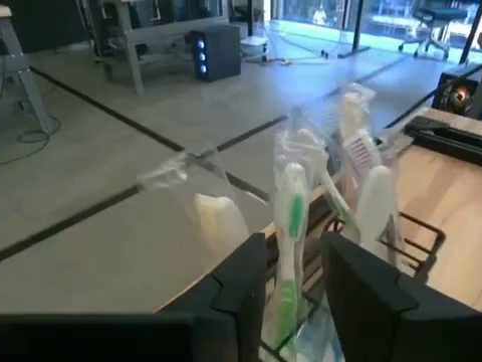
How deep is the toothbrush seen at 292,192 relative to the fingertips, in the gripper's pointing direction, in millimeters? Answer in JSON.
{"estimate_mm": 29}
